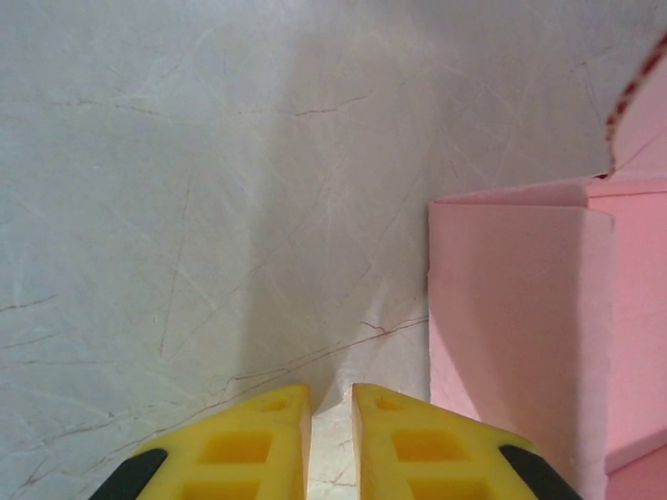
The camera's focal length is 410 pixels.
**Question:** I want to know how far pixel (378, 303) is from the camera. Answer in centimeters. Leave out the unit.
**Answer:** 9.8

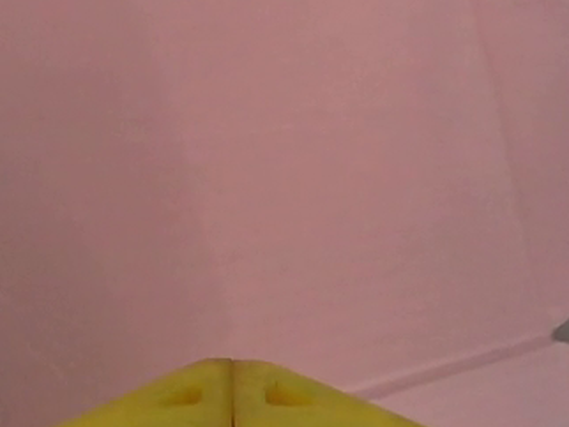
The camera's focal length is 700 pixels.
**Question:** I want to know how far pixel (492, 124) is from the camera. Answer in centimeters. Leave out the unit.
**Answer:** 17.3

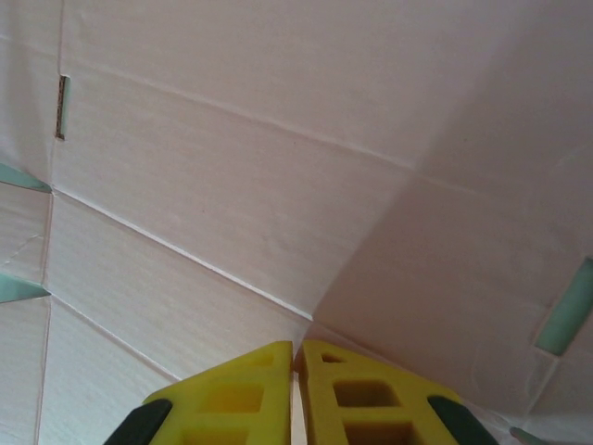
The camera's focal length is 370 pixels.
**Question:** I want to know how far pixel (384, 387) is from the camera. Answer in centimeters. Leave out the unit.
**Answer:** 6.9

